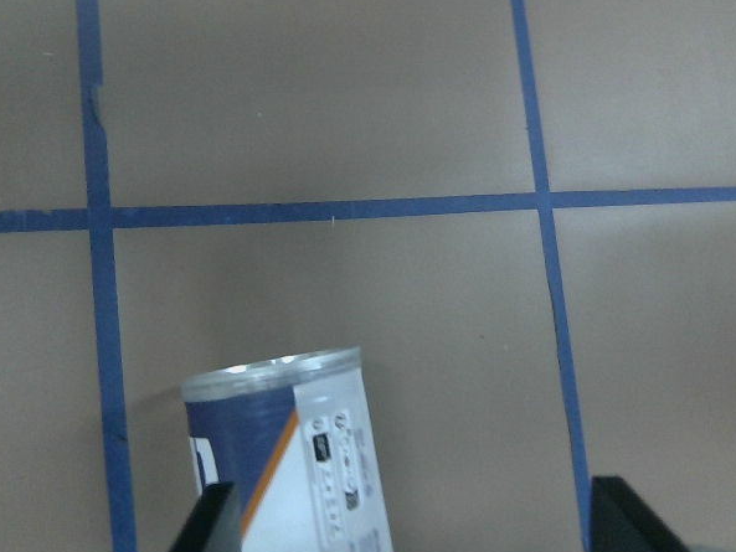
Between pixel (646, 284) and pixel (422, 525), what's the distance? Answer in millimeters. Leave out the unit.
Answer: 221
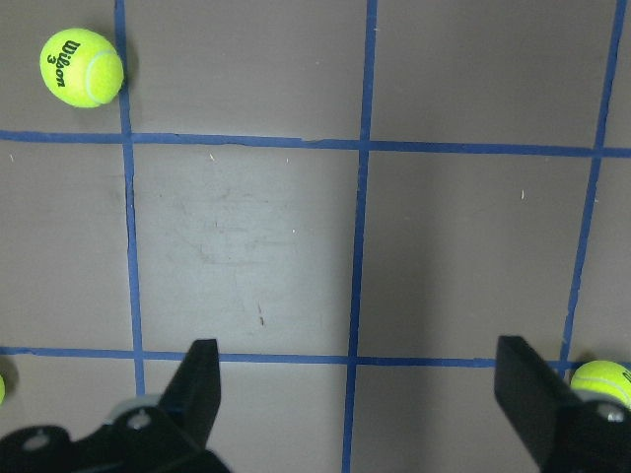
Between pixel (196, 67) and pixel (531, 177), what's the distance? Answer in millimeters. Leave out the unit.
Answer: 354
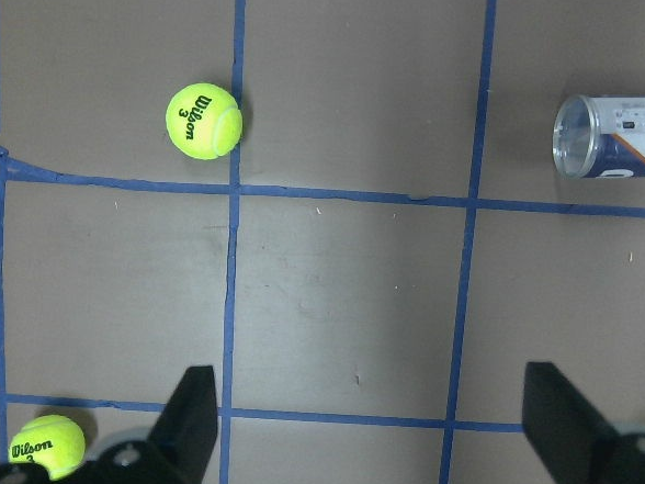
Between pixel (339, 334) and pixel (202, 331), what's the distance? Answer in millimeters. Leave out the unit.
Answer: 142
